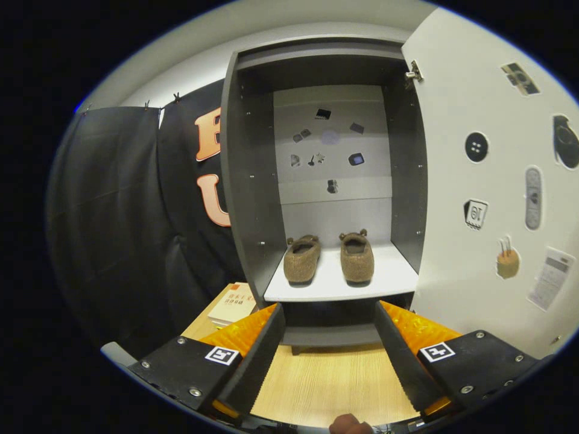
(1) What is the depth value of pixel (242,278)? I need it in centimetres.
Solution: 97.3
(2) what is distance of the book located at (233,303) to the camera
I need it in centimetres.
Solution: 60.9
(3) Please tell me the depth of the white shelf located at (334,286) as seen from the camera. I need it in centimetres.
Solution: 37.2
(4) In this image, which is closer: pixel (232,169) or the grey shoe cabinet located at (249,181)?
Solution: pixel (232,169)
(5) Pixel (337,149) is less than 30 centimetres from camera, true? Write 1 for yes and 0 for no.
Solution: 0
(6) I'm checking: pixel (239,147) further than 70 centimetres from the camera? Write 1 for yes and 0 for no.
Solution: 0
